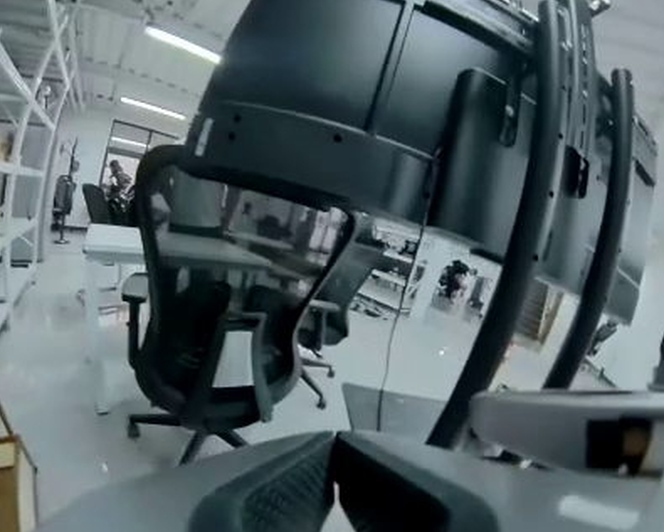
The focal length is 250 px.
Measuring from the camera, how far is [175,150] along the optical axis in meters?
0.398

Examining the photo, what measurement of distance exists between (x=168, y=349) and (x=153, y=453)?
0.610 metres

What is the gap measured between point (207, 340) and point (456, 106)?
688 mm

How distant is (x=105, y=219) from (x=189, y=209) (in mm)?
1476

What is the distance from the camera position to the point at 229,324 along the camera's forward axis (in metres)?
0.542

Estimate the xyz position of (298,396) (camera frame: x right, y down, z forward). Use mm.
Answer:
(-199, 766, 1357)

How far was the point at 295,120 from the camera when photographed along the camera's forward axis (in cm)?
35.3

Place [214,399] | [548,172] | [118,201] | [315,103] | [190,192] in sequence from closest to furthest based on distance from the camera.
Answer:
[548,172]
[315,103]
[190,192]
[214,399]
[118,201]

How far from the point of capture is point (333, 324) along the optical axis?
1408 millimetres

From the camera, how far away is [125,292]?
57.1cm

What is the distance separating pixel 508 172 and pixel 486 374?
0.311 m

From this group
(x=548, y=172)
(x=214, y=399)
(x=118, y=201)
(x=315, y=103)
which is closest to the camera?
(x=548, y=172)

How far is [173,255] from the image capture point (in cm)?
46.9

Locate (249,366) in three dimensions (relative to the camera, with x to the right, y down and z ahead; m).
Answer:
(-0.209, 0.249, 0.586)

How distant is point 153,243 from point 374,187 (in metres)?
0.414

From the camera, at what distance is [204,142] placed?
0.348 metres

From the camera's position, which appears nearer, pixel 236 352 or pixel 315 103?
pixel 315 103

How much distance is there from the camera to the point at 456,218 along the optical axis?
0.360 m

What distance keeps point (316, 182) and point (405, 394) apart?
5.890ft

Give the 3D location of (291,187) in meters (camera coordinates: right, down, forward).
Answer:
(-0.062, -0.122, 0.390)

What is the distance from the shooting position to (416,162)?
36.9 cm

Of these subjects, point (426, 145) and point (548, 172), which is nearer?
point (548, 172)

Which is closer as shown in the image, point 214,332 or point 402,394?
point 214,332
